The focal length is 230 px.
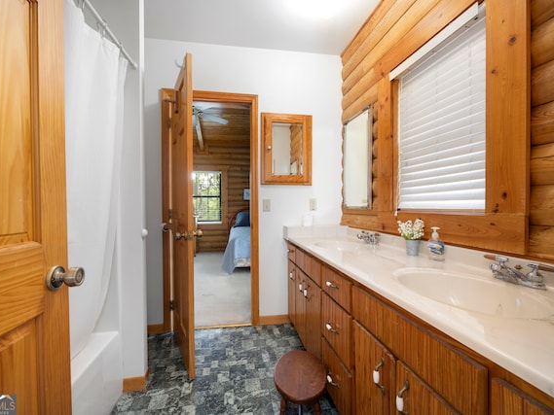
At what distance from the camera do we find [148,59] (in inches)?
78.3

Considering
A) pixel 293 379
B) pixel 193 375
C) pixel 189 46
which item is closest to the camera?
pixel 293 379

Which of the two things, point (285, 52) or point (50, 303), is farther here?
point (285, 52)

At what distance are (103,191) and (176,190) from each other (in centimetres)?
72

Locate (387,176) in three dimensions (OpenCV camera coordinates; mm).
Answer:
(793, -225, 1690)

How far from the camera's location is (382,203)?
1.74 metres

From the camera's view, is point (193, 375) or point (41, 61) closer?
point (41, 61)

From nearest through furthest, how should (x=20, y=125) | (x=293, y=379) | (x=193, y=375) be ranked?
(x=20, y=125) → (x=293, y=379) → (x=193, y=375)

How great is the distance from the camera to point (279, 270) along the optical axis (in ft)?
7.44

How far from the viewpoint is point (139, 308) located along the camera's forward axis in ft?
4.71

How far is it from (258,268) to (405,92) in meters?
1.84

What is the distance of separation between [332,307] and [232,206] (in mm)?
4874

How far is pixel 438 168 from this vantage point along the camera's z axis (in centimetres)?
138

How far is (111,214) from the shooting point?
1201 millimetres

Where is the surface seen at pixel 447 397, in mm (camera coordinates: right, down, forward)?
(446, 501, 625)

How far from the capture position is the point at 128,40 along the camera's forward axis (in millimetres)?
1395

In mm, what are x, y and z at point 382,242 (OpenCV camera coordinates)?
(768, 259, 1724)

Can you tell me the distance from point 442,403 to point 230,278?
3309mm

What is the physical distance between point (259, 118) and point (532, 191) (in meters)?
1.90

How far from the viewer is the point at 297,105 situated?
2.28 m

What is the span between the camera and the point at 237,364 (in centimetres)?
165

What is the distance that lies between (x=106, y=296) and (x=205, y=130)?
442cm
